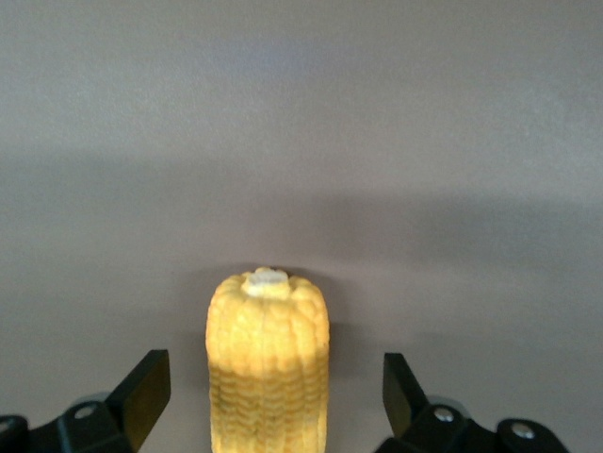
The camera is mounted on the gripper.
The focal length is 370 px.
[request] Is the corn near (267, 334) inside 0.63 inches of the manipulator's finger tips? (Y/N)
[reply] N.
